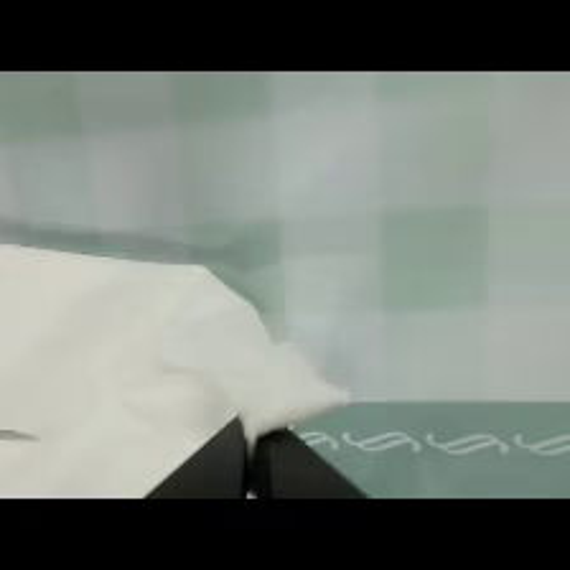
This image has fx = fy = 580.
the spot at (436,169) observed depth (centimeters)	23
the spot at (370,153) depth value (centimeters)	23
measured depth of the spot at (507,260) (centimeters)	23
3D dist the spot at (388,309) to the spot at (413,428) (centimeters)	6
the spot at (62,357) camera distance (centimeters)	26
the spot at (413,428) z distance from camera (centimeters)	26
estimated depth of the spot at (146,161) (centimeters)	25
